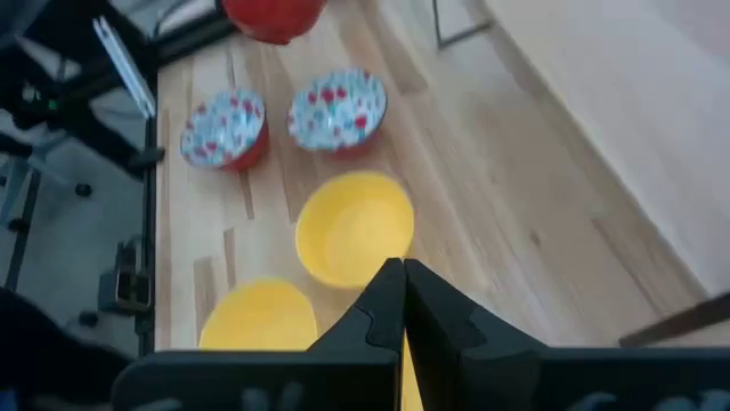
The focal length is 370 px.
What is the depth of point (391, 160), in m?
0.435
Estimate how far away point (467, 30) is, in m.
0.495
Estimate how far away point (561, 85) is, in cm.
24.8
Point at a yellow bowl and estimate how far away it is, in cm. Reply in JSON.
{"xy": [356, 217], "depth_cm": 40.7}
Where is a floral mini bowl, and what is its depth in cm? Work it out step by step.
Location: (338, 107)
Edges: (295, 96), (379, 124)
Span in the image = √((379 - 295)² + (124 - 96)²) = 89 px
Actual span ≈ 10.8 cm
Depth = focal length × actual span / span in the image = 370 × 10.8 / 89 = 44.9 cm
